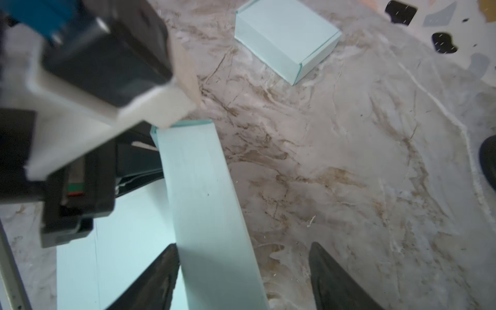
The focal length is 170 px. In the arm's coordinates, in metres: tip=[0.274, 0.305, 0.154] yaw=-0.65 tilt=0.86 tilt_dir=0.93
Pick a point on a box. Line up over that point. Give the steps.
Box: pixel (288, 36)
Going straight down, the gripper lands at: (242, 252)
Offset right in the picture ≈ 0.074 m
Offset up in the picture ≈ 0.282 m
Picture right, in the arm's axes = (cos(yaw), sin(yaw)) = (cos(-0.65), sin(-0.65)) = (0.796, -0.605)
Picture up, in the arm's axes = (-sin(yaw), cos(yaw)) = (0.605, 0.796)
Move = offset right * picture right + offset up * picture up = 0.074 * (0.796, -0.605) + 0.282 * (0.605, 0.796) = (0.230, 0.180) m
New position = tip + move = (0.274, 0.305) + (0.230, 0.180) = (0.504, 0.485) m
Length of the move = sqrt(0.230^2 + 0.180^2) = 0.292 m
Lined up already (within 0.02 m)? 0.292 >= 0.02, so no
